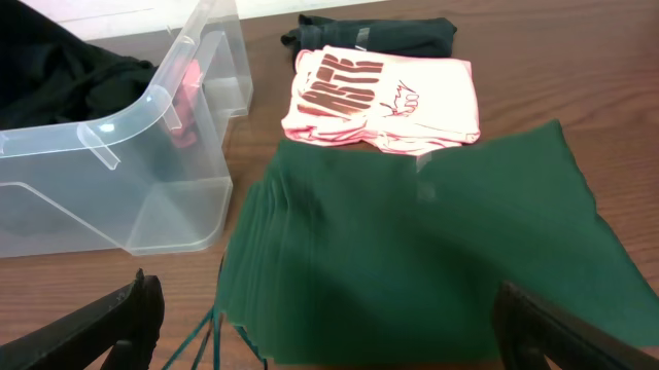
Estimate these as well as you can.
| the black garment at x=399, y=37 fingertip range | 364 millimetres. |
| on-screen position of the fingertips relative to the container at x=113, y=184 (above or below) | Below. |
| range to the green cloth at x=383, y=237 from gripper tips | 127 millimetres. |
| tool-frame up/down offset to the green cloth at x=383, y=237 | 51 millimetres down. |
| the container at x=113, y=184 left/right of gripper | Left. |
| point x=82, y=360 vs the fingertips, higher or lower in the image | Lower. |
